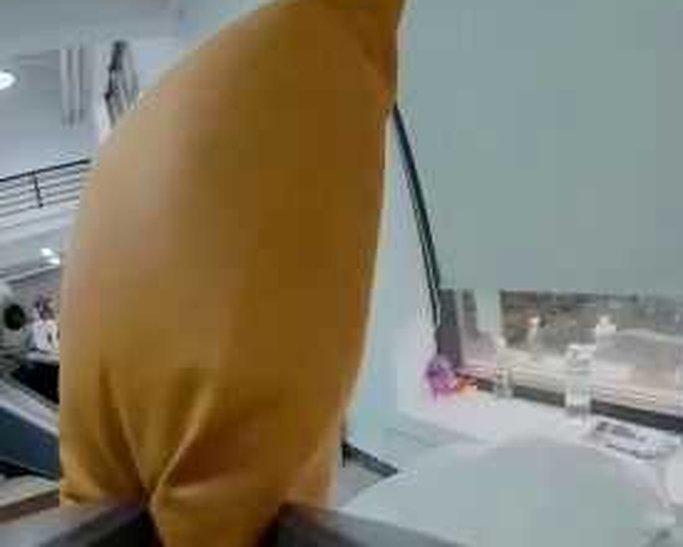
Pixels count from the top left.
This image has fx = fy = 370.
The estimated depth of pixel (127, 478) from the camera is 0.08 m.
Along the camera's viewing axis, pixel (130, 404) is 0.08 m out.
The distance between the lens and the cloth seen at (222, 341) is 0.09 m.
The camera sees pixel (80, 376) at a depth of 0.09 m.
